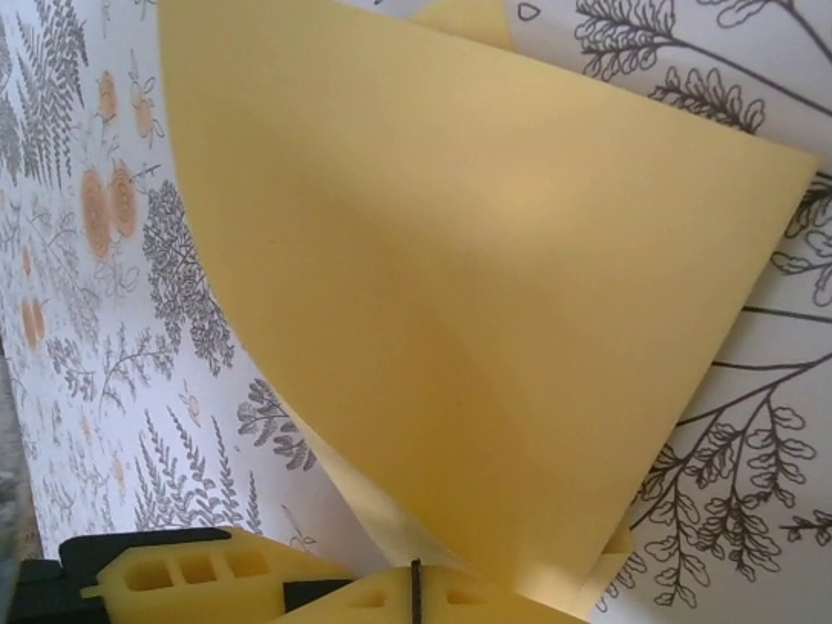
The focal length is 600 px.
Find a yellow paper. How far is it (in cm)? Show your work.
Location: (488, 259)
Opposite edges: (355, 466), (499, 51)
Size in pixels = √((499 - 355)² + (466 - 51)²) = 439 px
True size ≈ 7.7 cm
Depth = focal length · true size / size in pixels = 600 · 7.7 / 439 = 10.5 cm
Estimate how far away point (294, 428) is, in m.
0.165
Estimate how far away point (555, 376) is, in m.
0.093
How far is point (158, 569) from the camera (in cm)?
13.7
